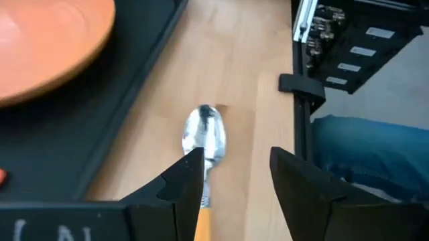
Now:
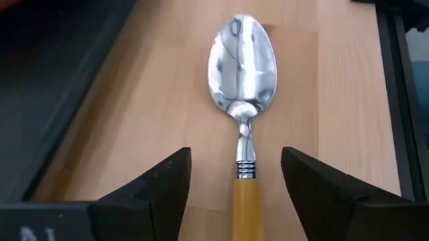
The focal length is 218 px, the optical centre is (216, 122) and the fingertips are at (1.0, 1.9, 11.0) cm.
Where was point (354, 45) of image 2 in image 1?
[278, 121]
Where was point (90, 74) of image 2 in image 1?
[115, 128]
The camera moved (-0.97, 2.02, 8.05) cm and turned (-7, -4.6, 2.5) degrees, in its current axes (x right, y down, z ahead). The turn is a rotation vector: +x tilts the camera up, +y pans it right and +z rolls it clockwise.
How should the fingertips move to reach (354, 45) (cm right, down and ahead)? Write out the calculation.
Match in image 1: (278, 121)
Lens distortion: small
Without the rotation = (278, 121) rotated by (7, 4.6, -2.5) degrees = (297, 91)
Disparity in x = 297 − 354 = -57 px
Pixels from centre = 297 − 216 = 81 px
Depth = (focal length × move right − pixels from centre × move ahead) / disparity = (218 × (-0.97) − 81 × 8.05) / (-57) = (-211.46 − 652.05) / (-57) = -863.51 / (-57) = 15.1 cm
Right of the camera ≈ 9.7 cm
Down from the camera ≈ -5.5 cm
From the fingertips = (right, down, depth) − fingertips = (9.7, -5.5, 15.1) − (1.0, 1.9, 11.0) = (8.7, -7.4, 4.1) cm
Is that point where the fingertips would close? no
